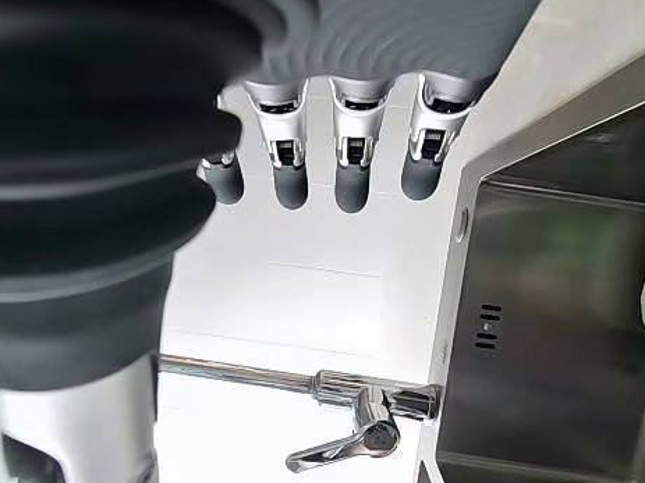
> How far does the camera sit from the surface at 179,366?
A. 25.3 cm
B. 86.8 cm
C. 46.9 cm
C. 46.9 cm
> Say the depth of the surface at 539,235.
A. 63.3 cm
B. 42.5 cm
B. 42.5 cm
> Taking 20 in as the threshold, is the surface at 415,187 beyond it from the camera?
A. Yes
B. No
B. No
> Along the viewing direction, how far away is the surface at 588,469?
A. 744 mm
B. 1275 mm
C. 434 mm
C. 434 mm
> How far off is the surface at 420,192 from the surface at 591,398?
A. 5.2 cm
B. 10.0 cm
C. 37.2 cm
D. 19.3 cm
C. 37.2 cm
